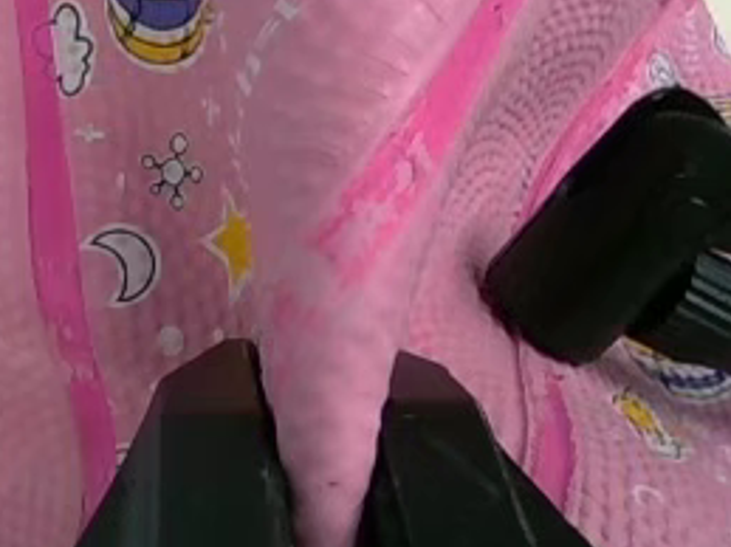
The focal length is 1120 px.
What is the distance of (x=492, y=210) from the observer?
0.13 metres

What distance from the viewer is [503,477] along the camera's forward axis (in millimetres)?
71

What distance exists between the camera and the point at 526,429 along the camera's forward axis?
119mm

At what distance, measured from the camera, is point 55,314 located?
0.394 ft

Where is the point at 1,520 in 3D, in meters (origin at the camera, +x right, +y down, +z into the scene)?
(-0.040, 0.027, 0.117)

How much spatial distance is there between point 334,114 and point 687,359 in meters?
0.08

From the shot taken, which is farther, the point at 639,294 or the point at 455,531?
the point at 639,294

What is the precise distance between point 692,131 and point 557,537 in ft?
0.21

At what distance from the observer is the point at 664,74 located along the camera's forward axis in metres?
0.16

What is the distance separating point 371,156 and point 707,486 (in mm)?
71

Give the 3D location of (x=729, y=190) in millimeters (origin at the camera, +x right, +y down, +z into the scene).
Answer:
(39, -9, 127)

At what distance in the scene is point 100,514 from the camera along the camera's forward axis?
0.219 ft

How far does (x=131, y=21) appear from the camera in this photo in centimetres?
11.2

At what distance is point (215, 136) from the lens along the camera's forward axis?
106 millimetres

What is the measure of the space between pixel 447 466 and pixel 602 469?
0.05 m

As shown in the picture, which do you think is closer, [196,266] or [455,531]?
[455,531]

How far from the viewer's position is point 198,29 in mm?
105

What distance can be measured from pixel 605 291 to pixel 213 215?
0.05 metres

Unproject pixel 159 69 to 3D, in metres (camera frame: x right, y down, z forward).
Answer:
(-0.021, -0.021, 0.111)

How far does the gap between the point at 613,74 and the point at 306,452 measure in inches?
3.72
